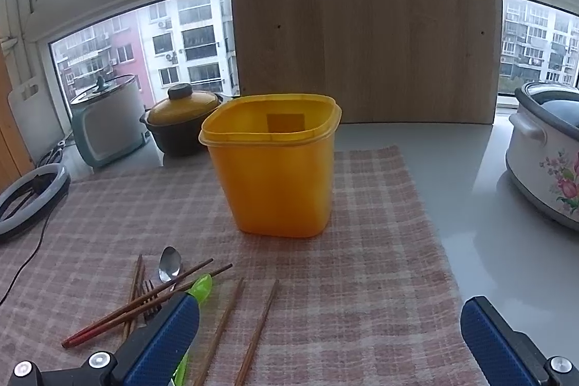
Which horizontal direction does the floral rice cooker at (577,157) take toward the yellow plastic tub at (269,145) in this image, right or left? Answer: left
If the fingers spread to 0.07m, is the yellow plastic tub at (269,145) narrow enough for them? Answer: No.
